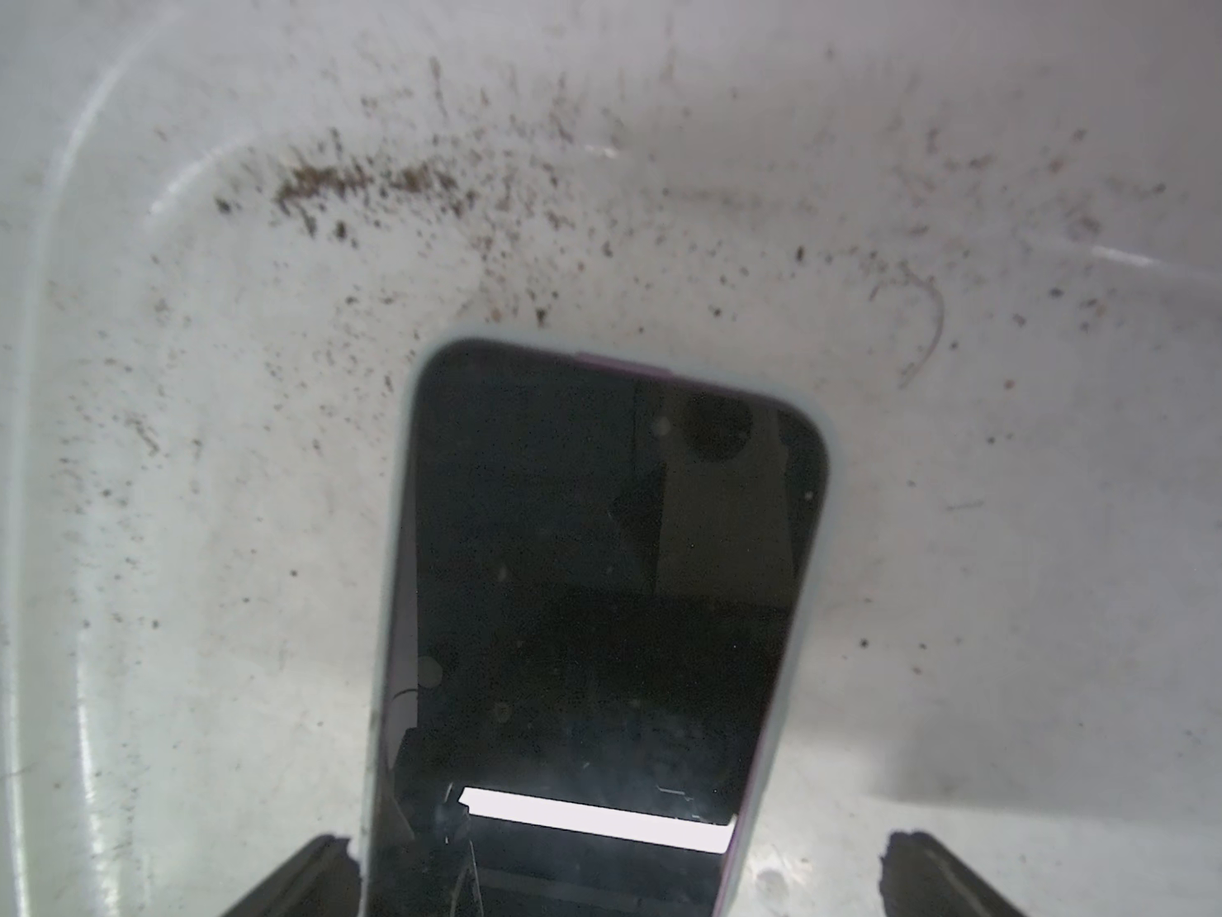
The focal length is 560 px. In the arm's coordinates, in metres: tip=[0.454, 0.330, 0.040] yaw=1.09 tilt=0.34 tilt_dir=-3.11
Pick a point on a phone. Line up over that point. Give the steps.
Phone: at (613, 493)
Going straight down, the gripper lands at: (637, 787)
Offset right in the image ~ -0.005 m
Offset up in the image ~ 0.054 m
Image right, in the arm's axes = (cos(yaw), sin(yaw)) = (cos(1.09), sin(1.09)) = (0.462, 0.887)
Image up, in the arm's axes = (-sin(yaw), cos(yaw)) = (-0.887, 0.462)
Move = offset right * image right + offset up * image up = -0.005 * (0.462, 0.887) + 0.054 * (-0.887, 0.462) = (-0.050, 0.021) m
New position = tip + move = (0.454, 0.330) + (-0.050, 0.021) = (0.404, 0.351) m
Length of the move = sqrt((-0.050)**2 + 0.021**2) = 0.054 m
Lined up before the move (within 0.02 m)? 0.054 >= 0.02, so no
